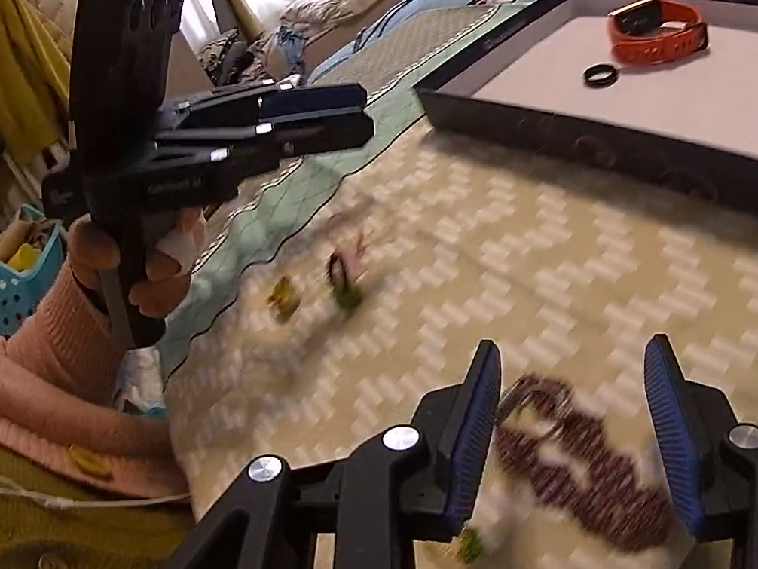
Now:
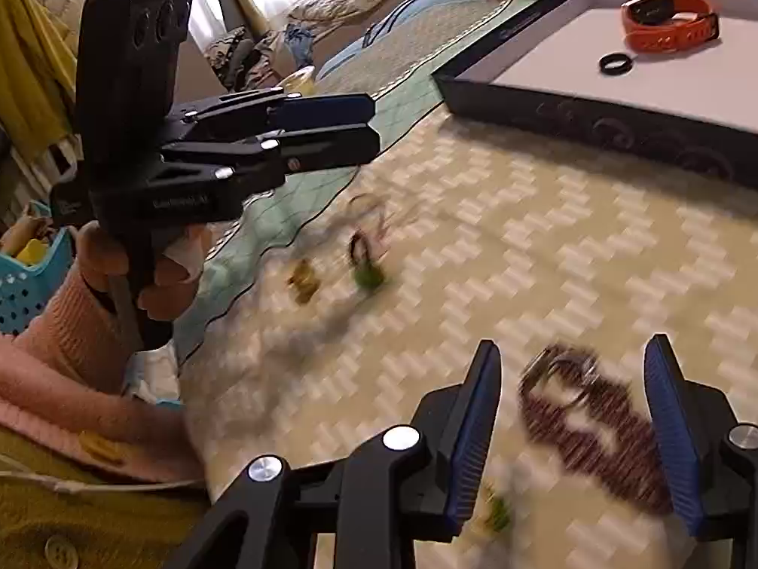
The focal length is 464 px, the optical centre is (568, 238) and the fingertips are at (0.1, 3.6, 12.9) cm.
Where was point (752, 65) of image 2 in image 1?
[741, 77]
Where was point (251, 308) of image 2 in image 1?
[232, 326]
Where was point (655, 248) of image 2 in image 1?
[634, 273]
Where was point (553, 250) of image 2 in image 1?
[530, 274]
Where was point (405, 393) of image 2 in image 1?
[381, 418]
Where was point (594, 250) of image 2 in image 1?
[571, 275]
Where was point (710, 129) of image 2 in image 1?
[693, 149]
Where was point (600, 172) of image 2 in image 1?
[581, 191]
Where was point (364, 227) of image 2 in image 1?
[343, 245]
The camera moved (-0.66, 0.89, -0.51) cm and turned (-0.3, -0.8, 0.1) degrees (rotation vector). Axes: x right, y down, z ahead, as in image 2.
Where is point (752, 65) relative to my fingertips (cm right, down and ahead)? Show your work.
In image 1: (741, 77)
Lens distortion: too large to triangulate
Depth by eye ≈ 25.5 cm
Right of the camera ≈ 11.3 cm
Down from the camera ≈ -10.7 cm
From the fingertips = (right, down, depth) - fingertips = (11.3, -10.7, 25.5) - (0.1, 3.6, 12.9) = (11.2, -14.3, 12.6) cm
Between the fingers? no
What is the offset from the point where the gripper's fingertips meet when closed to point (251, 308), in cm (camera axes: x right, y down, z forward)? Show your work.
In image 1: (232, 326)
Lens distortion: too large to triangulate
Depth by eye ≈ 22.5 cm
Right of the camera ≈ -18.7 cm
Down from the camera ≈ 4.1 cm
From the fingertips = (right, down, depth) - fingertips = (-18.7, 4.1, 22.5) - (0.1, 3.6, 12.9) = (-18.8, 0.5, 9.6) cm
Between the fingers? no
